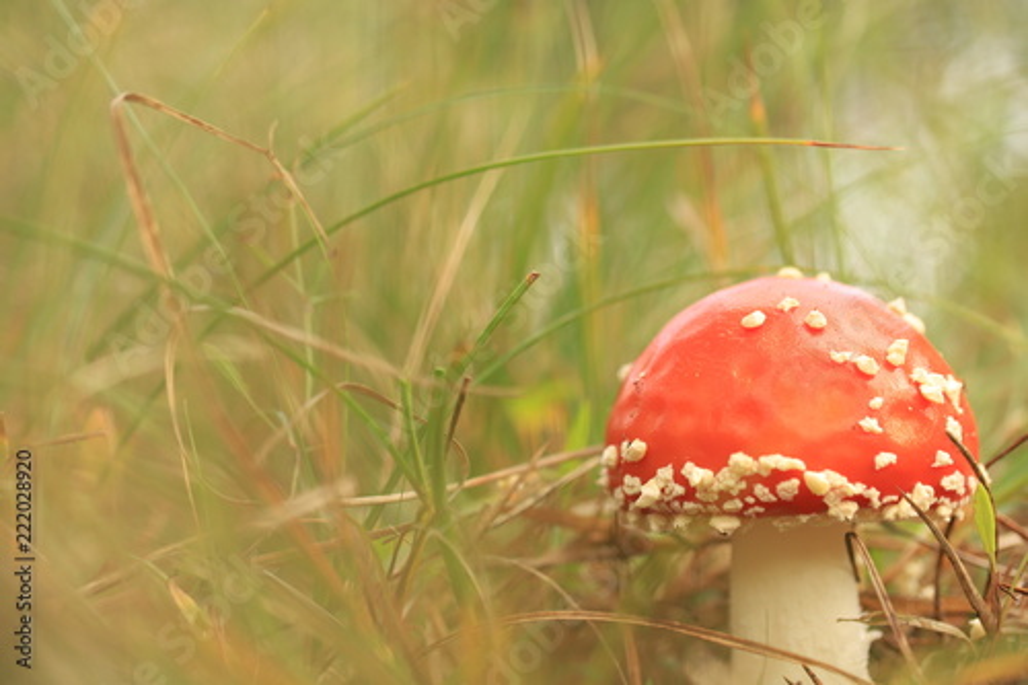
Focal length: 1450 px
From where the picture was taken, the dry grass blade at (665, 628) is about 11.2 in away.
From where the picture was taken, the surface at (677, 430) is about 10.8 in away.
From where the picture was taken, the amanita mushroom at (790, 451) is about 10.5 in away.
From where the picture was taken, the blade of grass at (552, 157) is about 10.7 in away.
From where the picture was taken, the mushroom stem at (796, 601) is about 11.8 in away.
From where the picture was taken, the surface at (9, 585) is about 9.5 in away.
